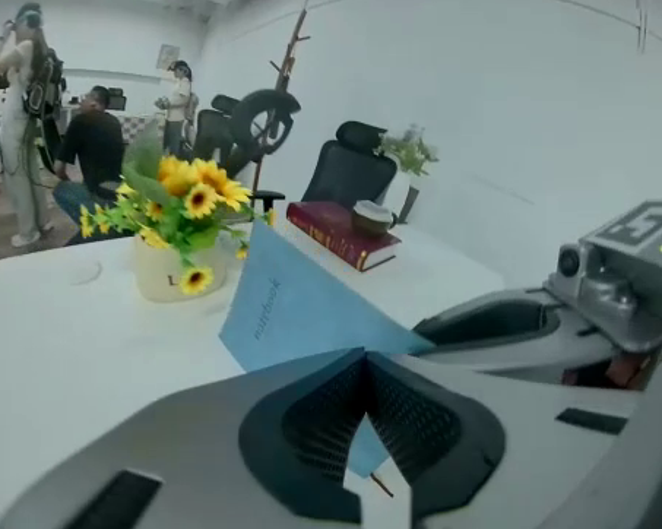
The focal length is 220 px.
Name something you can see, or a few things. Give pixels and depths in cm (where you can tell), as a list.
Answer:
- thin blue notebook cover (282,301)
- pale pot (177,273): 24.8 cm

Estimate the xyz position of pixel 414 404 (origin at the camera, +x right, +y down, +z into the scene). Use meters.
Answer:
(0.026, 0.048, 0.065)

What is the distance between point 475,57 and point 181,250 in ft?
4.371

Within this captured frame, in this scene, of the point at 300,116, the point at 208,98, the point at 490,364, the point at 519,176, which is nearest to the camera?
the point at 490,364

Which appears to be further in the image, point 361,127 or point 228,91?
point 228,91

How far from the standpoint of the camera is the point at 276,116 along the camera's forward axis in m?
0.491

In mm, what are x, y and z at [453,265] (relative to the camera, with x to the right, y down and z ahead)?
(393, 10, 639)

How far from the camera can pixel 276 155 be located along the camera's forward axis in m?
1.804

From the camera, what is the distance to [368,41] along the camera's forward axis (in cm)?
95.9

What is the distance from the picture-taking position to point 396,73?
3.004 feet

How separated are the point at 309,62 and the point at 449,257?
1814mm

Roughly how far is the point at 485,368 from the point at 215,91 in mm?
4194

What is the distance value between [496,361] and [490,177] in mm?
1030

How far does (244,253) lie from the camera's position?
0.326 meters

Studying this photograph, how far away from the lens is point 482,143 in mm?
747

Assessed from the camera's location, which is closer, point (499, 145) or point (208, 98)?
point (499, 145)

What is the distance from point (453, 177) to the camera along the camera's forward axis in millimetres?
884

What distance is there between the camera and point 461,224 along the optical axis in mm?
917
